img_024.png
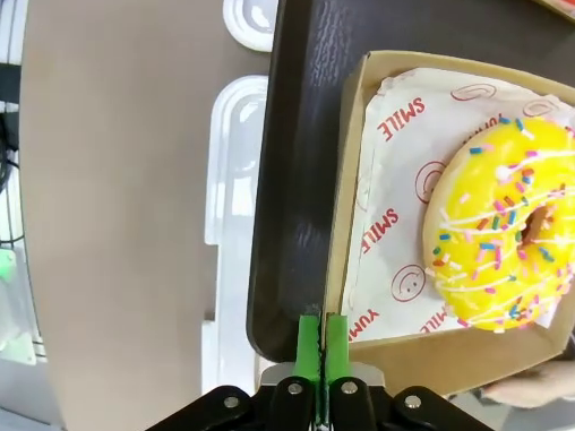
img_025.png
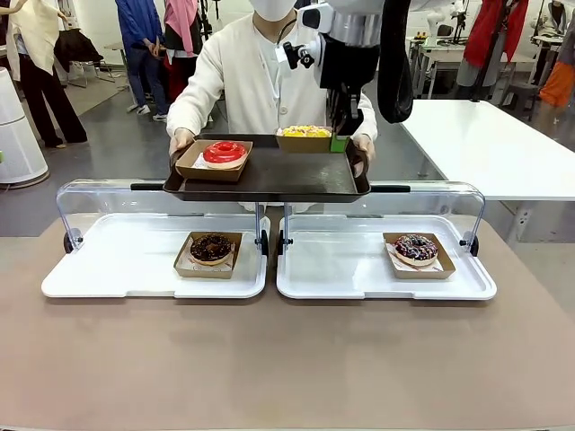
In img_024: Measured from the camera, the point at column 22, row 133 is 16.1 inches away.
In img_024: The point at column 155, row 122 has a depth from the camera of 16.5 inches.
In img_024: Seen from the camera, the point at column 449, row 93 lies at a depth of 6.4 inches.
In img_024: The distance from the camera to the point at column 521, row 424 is 24.6 inches.
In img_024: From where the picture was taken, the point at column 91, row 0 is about 14.7 inches away.
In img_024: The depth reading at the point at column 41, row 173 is 16.7 inches.
